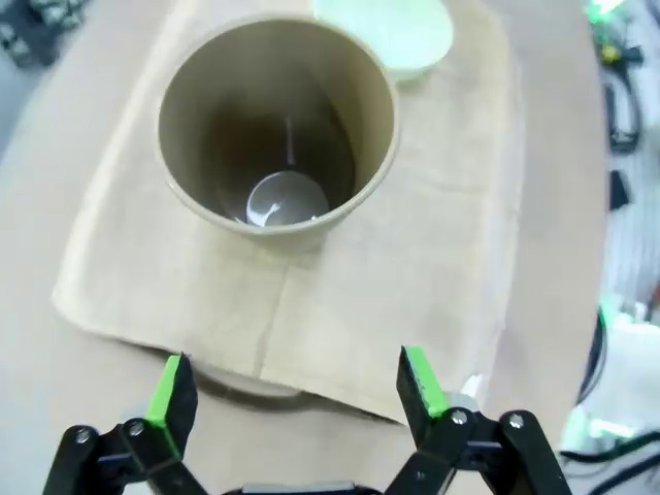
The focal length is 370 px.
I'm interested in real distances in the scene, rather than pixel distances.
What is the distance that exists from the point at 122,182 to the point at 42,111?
0.146m

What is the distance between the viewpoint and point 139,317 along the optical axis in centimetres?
26.0

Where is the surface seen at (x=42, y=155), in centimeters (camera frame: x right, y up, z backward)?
(-26.4, 9.5, -27.5)

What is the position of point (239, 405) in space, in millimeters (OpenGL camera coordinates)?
(-63, -115, -267)

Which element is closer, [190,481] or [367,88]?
[190,481]

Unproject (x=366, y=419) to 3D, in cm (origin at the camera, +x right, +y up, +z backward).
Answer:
(3.4, -12.7, -27.1)

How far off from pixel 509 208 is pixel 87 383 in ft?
1.295

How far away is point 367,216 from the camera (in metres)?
0.284

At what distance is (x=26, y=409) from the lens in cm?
25.0

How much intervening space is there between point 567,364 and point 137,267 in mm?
385

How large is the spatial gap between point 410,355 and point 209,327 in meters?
0.180

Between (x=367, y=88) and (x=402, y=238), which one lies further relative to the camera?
(x=402, y=238)

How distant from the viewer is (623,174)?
1.547 ft

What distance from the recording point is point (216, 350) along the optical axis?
26.5 centimetres

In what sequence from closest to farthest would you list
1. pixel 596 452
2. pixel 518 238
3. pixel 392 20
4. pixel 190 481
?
pixel 190 481 → pixel 392 20 → pixel 518 238 → pixel 596 452

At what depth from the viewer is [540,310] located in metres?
0.293

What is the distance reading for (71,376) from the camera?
0.845 ft

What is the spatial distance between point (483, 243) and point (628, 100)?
23.42 inches

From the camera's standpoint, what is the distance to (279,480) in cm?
26.2

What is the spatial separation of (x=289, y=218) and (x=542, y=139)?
0.260 m

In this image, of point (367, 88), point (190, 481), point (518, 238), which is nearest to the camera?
point (190, 481)

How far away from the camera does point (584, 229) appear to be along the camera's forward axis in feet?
1.003

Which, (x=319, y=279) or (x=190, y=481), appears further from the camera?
(x=319, y=279)
